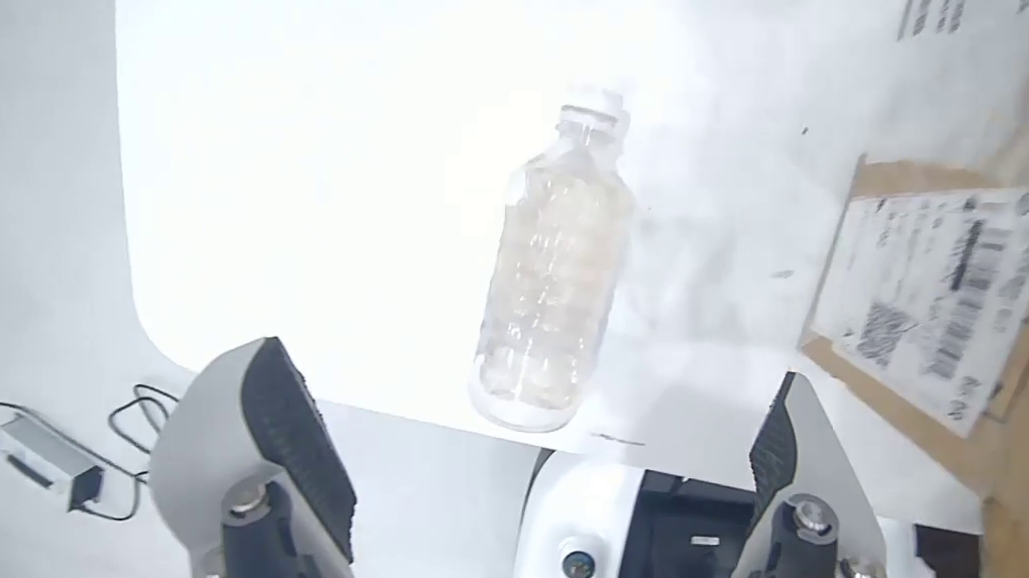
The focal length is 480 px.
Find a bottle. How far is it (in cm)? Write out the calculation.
Pixel: (570, 206)
Edge pixels: (524, 430), (592, 91)
Span in the image = √((592 − 524)² + (430 − 91)²) = 346 px
True span ≈ 21.4 cm
Depth = focal length × true span ÷ span in the image = 480 × 21.4 ÷ 346 = 29.7 cm
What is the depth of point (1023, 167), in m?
0.15
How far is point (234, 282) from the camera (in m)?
0.33
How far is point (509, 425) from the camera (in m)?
0.33
